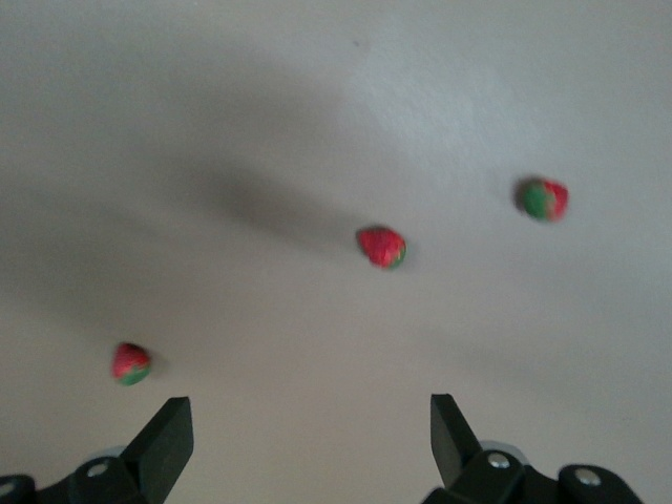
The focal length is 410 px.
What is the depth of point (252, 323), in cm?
36.4
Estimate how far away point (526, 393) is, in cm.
38.4
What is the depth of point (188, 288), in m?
0.353
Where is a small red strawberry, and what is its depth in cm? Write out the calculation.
Pixel: (131, 364)
Edges: (126, 384), (136, 345)
Size in pixels = √((136 − 126)² + (384 − 345)²) = 40 px
Real size ≈ 3.4 cm
Distance from the camera = focal length × real size ÷ size in pixels = 410 × 3.4 ÷ 40 = 34.9 cm
